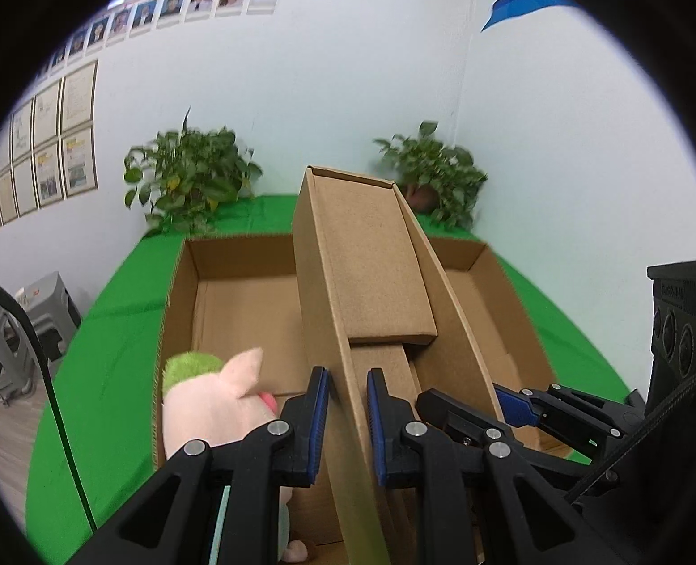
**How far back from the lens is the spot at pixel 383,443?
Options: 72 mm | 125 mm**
72 mm

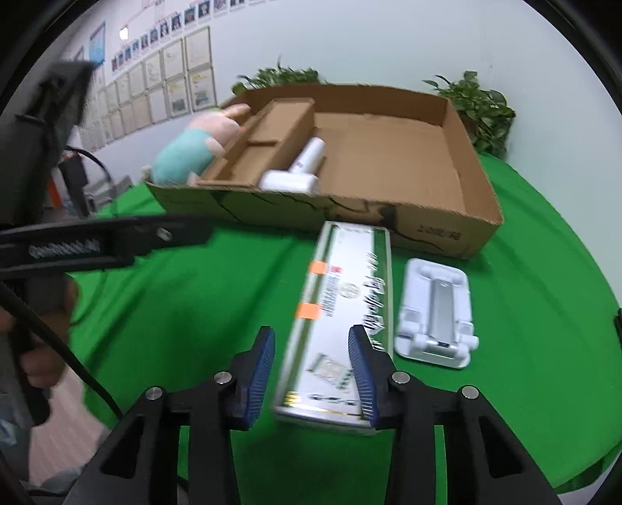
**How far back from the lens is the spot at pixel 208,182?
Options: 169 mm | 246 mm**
246 mm

